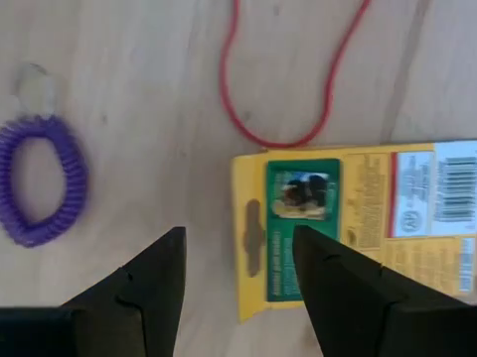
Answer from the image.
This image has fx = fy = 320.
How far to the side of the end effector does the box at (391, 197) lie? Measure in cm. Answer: right 7.2
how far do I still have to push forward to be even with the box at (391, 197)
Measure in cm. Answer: 3.6
